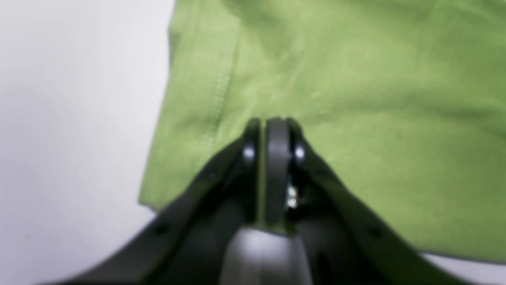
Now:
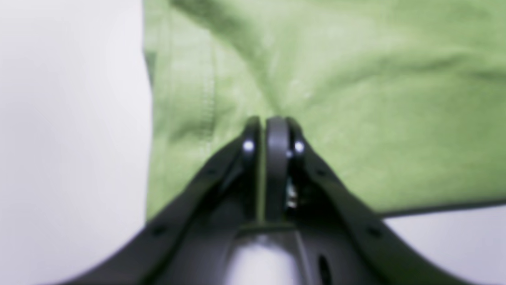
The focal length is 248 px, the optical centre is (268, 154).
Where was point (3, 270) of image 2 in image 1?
out of view
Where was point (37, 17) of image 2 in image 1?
hidden
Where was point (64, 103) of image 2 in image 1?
out of view
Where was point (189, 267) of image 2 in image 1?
on the gripper
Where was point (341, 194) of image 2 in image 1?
on the gripper
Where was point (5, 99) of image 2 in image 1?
out of view
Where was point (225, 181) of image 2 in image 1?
on the gripper
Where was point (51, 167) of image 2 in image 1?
out of view
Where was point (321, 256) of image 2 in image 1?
on the gripper
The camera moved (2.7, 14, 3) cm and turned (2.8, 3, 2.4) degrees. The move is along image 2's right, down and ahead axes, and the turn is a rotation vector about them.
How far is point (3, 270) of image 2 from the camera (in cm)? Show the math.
Same point in image 1: out of view, so can't triangulate
Depth by eye ≈ 11.2 cm
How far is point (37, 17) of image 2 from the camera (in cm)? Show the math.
Same point in image 1: hidden, so can't triangulate
Depth by eye ≈ 11.3 cm
